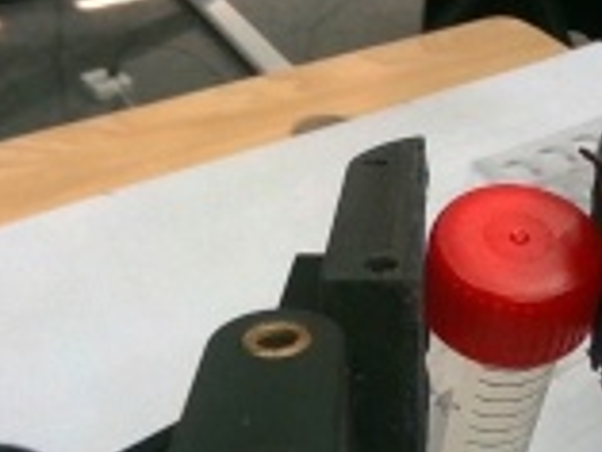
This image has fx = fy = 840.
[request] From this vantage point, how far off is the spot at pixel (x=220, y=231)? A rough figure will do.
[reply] 44 cm.
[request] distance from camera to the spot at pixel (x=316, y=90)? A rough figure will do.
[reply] 59 cm.
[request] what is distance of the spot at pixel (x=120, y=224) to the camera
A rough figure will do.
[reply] 44 cm.
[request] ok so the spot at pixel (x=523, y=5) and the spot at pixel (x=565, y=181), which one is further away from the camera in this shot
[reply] The spot at pixel (x=523, y=5).
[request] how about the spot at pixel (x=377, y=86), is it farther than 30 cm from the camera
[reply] Yes.
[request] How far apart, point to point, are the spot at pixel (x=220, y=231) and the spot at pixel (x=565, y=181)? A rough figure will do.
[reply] 18 cm.
